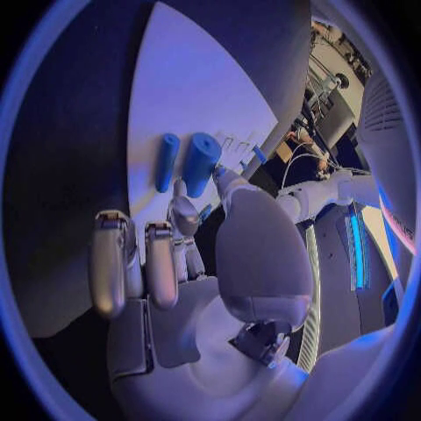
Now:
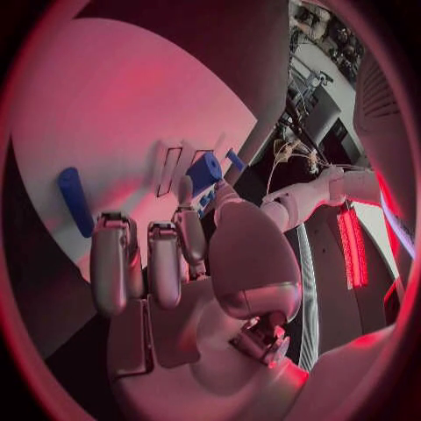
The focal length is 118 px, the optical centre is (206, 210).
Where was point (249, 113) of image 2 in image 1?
[271, 113]
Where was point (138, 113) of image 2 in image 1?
[214, 109]
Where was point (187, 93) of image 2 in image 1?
[241, 101]
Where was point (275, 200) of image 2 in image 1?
[289, 194]
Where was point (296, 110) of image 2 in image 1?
[311, 112]
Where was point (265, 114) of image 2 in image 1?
[285, 115]
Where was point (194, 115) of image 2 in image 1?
[240, 116]
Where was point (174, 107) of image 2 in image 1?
[232, 109]
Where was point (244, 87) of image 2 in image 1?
[273, 96]
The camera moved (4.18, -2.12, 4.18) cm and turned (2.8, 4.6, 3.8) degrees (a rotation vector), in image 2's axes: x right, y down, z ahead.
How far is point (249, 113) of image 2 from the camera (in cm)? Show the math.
In image 1: (271, 113)
Lens distortion: too large to triangulate
Estimated depth ≈ 19.9 cm
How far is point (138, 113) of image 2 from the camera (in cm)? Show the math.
In image 1: (214, 109)
Lens distortion: too large to triangulate
Estimated depth ≈ 6.4 cm
